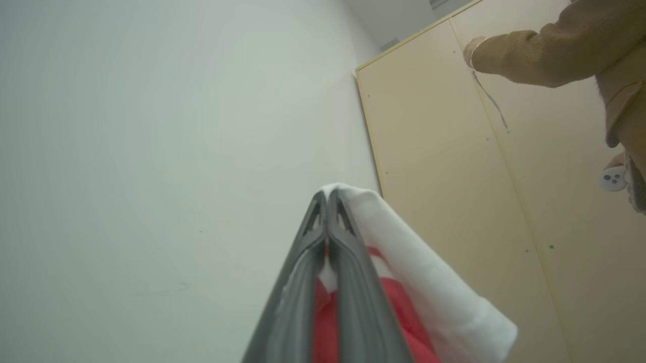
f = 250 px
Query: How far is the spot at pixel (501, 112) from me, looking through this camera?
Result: 77.7 cm
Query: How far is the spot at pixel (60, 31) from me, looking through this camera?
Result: 33.0 cm
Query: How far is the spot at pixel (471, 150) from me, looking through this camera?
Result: 81.3 cm
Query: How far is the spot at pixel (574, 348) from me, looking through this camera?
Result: 58.6 cm
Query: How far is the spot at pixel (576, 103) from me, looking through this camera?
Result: 66.8 cm
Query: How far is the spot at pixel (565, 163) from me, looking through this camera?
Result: 66.7 cm
